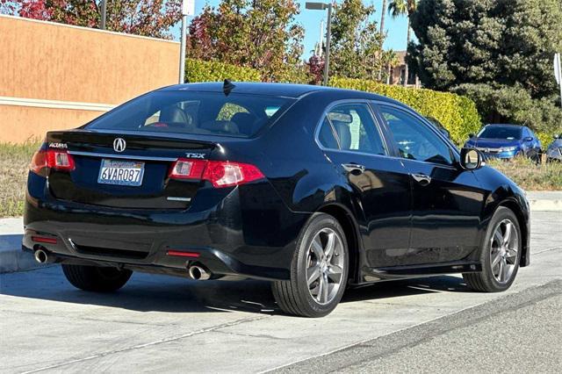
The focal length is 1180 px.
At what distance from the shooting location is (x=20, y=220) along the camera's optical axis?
1234 cm

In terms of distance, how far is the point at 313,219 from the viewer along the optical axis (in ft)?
25.7

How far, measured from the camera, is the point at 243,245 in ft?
24.5

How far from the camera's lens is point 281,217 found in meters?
7.61

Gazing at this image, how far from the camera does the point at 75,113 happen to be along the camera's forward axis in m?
26.6

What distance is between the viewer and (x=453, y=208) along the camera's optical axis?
9227mm

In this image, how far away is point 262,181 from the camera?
24.7ft

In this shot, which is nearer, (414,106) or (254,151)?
(254,151)

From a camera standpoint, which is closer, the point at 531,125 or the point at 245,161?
the point at 245,161

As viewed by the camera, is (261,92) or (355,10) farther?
(355,10)

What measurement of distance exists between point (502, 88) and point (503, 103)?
981 millimetres

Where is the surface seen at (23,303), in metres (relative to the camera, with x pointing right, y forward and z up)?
(-1.83, 8.41, -0.83)

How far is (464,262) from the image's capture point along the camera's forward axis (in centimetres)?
941

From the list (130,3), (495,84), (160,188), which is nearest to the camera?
(160,188)

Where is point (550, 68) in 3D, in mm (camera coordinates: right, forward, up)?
(11430, 50281, 5016)

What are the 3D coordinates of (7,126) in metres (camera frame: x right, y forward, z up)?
(-5.58, 24.17, 1.23)

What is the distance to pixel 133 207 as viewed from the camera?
24.7 feet

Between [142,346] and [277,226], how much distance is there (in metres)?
1.23

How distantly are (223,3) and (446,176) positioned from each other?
1318 inches

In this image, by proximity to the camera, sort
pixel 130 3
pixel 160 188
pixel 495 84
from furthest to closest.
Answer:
pixel 495 84 > pixel 130 3 > pixel 160 188

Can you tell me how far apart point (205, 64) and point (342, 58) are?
1779 centimetres

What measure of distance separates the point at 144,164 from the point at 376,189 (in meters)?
1.79

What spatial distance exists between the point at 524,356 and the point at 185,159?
7.84 feet
